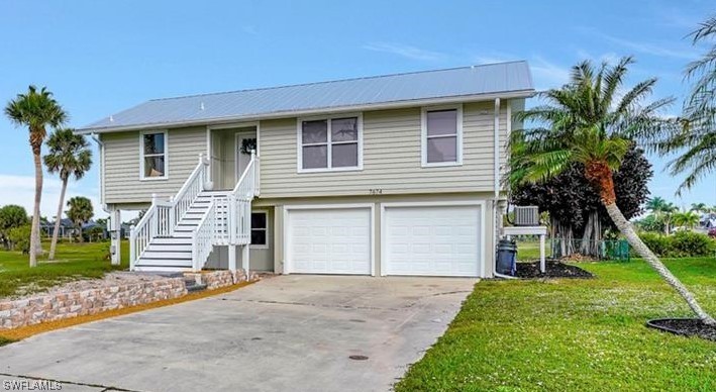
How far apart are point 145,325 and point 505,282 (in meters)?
8.10

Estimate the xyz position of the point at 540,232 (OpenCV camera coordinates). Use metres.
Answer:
(4.91, 0.99, 13.58)

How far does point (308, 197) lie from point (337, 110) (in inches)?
101

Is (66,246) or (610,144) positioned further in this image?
(66,246)

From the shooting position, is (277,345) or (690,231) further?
(690,231)

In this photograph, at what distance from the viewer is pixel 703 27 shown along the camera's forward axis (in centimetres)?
687

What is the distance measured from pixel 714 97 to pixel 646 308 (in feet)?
11.0

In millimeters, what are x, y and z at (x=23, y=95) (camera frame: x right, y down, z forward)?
(-15237, -4580, 23062)

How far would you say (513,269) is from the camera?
43.9 ft

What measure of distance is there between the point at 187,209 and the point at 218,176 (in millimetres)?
2459

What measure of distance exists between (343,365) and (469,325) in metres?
2.43

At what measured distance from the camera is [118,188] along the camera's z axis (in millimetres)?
15945

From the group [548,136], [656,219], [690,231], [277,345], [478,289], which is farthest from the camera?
[656,219]

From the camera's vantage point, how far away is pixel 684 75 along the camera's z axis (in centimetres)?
731

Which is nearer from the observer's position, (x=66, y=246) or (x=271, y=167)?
(x=271, y=167)

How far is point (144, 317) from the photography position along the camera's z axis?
7.80 m

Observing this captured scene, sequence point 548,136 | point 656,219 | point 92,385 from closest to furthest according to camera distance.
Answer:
point 92,385 → point 548,136 → point 656,219

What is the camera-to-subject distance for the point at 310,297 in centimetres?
1013

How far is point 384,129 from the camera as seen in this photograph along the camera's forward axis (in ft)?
44.6

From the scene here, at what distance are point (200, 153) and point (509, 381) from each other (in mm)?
12649

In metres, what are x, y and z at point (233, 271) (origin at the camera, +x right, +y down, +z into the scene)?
(-3.02, 1.83, 12.30)

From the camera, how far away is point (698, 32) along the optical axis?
691cm

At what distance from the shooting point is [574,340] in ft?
18.8
